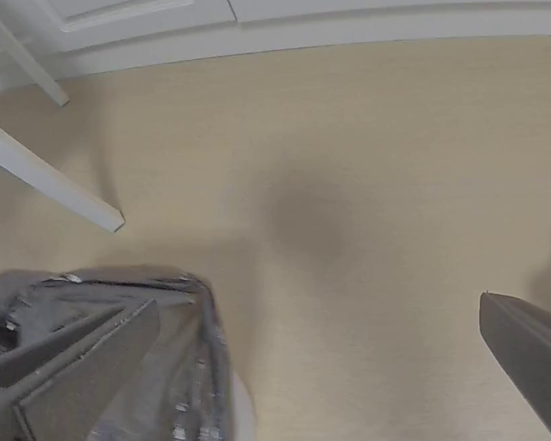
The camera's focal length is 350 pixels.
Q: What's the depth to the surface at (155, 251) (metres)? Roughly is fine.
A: 0.48 metres
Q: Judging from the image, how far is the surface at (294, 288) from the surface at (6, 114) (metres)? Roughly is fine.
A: 0.84 metres
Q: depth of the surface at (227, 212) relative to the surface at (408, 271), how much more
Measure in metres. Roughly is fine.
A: 0.09 metres
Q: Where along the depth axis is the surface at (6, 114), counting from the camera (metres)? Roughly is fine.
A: 0.73 metres
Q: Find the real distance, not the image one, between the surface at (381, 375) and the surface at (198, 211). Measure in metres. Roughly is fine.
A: 0.31 metres
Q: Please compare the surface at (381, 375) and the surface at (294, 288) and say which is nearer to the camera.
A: The surface at (381, 375)
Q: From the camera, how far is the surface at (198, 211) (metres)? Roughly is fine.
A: 0.49 metres
